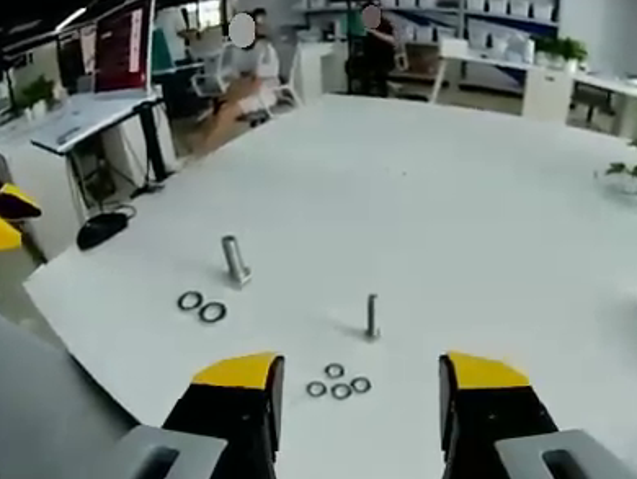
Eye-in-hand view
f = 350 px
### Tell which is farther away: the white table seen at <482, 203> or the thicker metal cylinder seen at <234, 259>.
the white table

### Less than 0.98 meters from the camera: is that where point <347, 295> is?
yes

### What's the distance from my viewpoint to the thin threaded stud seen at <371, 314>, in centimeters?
about 32.8 centimeters

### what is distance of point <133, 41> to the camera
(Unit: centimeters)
about 62.3 centimeters

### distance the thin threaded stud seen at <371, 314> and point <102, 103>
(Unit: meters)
about 0.852 meters

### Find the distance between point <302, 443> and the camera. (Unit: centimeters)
about 26.1 centimeters

